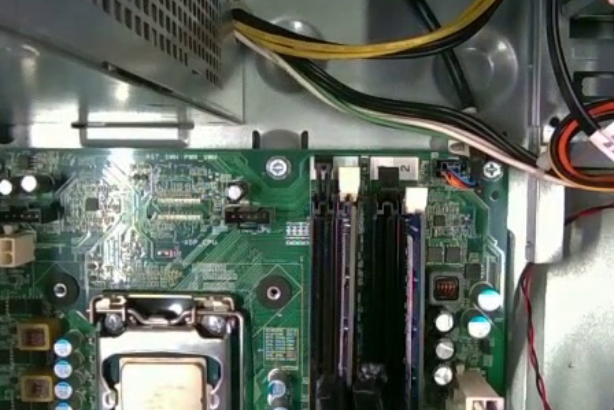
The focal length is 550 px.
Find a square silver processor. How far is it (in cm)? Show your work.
Position in the image: (162, 391)
Endpoints: (118, 403), (207, 403)
Size in pixels = 207 - 118 = 89 px
True size ≈ 3.1 cm
Depth = focal length * true size / size in pixels = 550 * 3.1 / 89 = 19.2 cm
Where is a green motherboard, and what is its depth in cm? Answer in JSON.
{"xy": [56, 283], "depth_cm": 18.9}
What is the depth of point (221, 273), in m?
0.188
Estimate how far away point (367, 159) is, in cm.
18.3
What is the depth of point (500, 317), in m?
0.182
